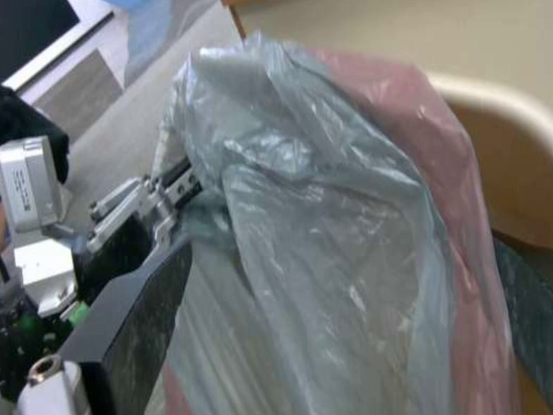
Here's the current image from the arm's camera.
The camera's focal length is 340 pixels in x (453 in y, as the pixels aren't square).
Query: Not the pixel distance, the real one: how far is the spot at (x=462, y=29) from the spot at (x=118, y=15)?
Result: 5544 mm
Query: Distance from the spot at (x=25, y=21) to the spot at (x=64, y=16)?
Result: 490 mm
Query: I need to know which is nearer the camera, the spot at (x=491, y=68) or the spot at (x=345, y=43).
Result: the spot at (x=491, y=68)
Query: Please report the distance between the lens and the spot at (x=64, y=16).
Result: 4745 mm
